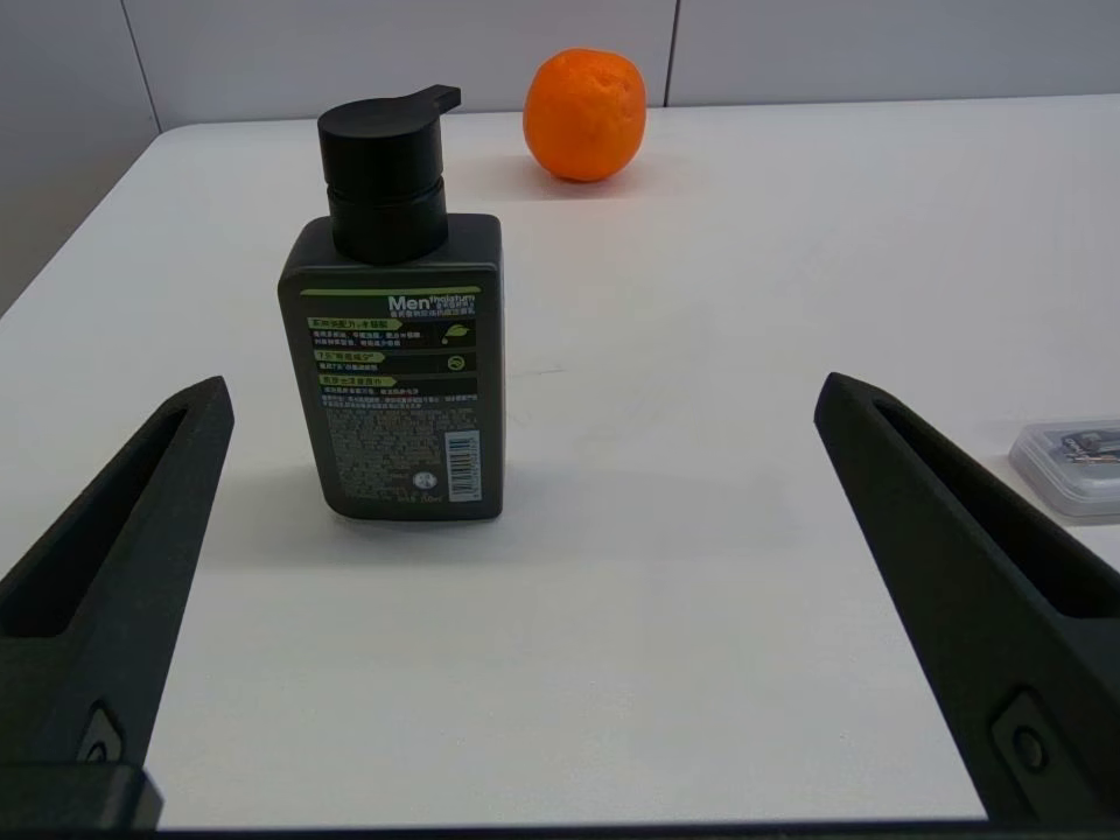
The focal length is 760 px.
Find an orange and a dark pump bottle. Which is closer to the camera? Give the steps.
Orange: at (588, 100), depth ≈ 43.4 cm
Dark pump bottle: at (391, 278), depth ≈ 20.7 cm
Depths: 20.7 < 43.4
Closer: dark pump bottle
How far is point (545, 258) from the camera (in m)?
0.41
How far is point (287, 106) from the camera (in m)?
0.58
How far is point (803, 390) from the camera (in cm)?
32.1
